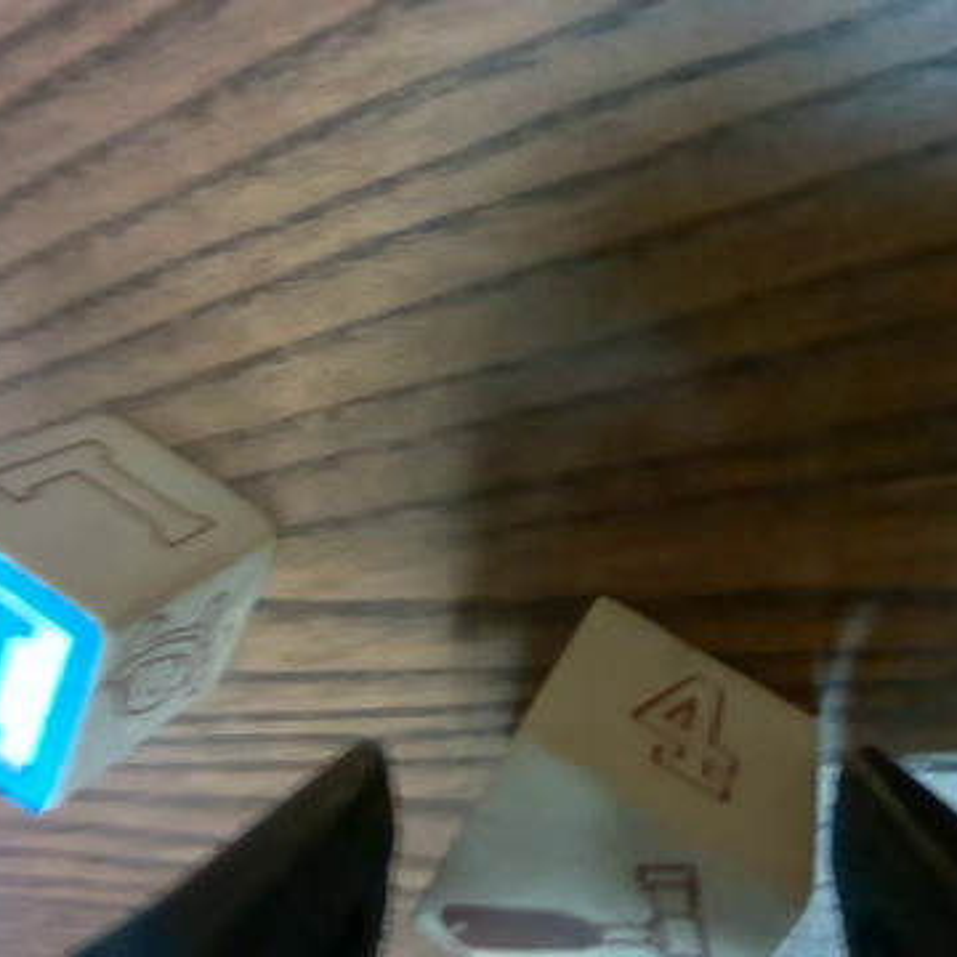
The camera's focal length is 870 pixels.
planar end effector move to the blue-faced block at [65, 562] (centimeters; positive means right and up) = [-6, 3]
